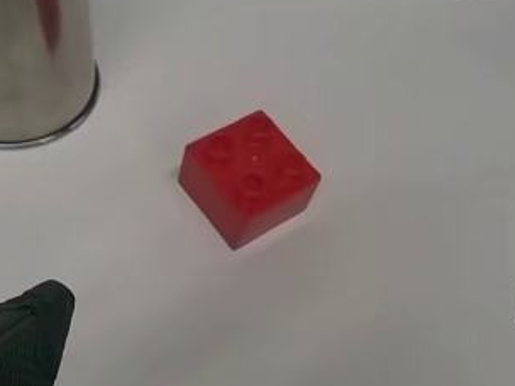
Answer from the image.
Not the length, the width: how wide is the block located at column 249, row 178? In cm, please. 3.7 centimetres
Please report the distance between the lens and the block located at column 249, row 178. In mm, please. 209 millimetres
